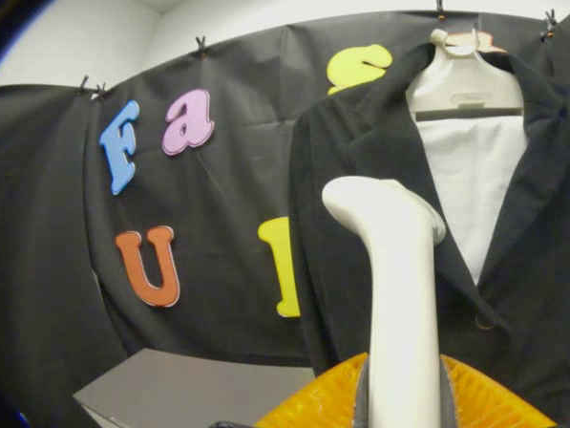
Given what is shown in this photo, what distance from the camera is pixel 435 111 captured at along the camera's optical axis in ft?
0.924

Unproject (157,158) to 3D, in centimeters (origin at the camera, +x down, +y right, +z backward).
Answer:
(-21.1, -45.3, -95.6)

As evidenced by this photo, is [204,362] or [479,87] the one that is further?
[204,362]

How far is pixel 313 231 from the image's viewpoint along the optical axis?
12.66 inches

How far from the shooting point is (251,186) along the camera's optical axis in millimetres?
842

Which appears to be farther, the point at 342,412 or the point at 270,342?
the point at 270,342

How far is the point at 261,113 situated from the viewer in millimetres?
839

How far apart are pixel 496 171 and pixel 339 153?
0.515ft

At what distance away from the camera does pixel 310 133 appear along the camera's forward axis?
339 mm

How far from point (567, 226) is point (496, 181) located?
9.0 centimetres

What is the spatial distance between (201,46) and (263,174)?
24.96 inches

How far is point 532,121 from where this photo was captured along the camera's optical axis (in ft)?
0.747

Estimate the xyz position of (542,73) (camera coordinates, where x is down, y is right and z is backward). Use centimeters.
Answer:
(-58.1, 76.1, -64.3)

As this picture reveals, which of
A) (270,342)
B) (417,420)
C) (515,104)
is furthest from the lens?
(270,342)

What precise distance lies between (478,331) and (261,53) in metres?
0.979

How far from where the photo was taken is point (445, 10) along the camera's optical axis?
736mm

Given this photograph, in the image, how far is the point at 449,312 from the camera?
0.786ft

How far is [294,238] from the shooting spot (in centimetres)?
35.9

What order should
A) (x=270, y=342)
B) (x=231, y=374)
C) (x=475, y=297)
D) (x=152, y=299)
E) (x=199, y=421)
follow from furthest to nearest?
(x=152, y=299) → (x=270, y=342) → (x=231, y=374) → (x=199, y=421) → (x=475, y=297)

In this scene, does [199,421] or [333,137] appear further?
[199,421]

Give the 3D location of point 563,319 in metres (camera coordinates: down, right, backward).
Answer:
(0.120, 0.257, -0.188)

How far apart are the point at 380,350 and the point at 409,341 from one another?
13mm

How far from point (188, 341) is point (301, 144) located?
90.8 cm
